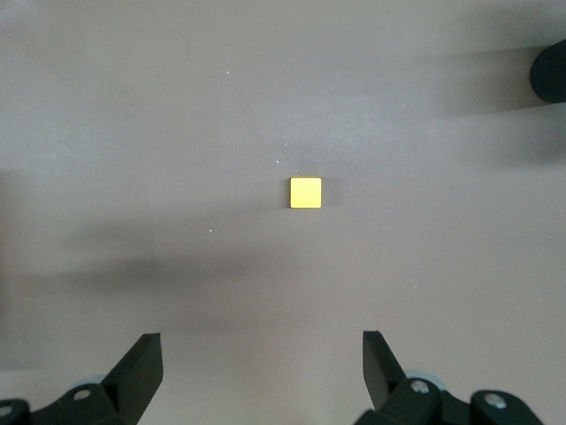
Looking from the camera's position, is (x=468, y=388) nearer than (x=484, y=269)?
No

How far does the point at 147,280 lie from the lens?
25.26 inches

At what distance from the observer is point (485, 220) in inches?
23.98

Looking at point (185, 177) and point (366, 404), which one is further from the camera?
point (366, 404)

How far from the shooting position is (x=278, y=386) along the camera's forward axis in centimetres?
67.4

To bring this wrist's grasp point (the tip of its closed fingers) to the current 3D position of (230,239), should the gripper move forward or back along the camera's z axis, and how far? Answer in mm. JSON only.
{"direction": "forward", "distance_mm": 461}

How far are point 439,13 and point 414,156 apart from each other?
0.232 meters

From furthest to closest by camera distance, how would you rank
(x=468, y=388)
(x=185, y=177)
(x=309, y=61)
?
(x=468, y=388)
(x=185, y=177)
(x=309, y=61)

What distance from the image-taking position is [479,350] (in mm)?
652

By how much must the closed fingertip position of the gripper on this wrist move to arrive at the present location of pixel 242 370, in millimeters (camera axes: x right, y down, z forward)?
(-73, 248, 506)

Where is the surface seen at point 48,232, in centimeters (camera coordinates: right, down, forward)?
(-44.0, 3.4, 63.0)

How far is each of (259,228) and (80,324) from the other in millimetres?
400

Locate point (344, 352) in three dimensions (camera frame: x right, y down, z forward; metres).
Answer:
(0.114, 0.268, 0.659)

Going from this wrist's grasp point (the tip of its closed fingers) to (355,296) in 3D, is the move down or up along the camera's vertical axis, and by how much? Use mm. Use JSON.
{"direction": "down", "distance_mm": 94}

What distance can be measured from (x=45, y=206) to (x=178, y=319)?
1.048 ft

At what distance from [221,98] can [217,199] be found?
174 mm

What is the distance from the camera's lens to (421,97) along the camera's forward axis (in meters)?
0.576

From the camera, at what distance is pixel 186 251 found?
63.1 cm

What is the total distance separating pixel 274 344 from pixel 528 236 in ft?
1.666

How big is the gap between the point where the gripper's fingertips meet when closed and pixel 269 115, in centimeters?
48.1

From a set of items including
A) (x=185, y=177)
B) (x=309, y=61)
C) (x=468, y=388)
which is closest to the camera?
(x=309, y=61)

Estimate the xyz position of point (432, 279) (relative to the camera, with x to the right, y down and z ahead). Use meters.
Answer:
(0.273, 0.121, 0.630)

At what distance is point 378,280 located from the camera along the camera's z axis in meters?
0.632

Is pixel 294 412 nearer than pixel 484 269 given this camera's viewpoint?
No

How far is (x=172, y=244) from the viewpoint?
629mm

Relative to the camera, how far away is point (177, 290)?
644mm

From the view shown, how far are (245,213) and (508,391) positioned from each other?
2.037ft
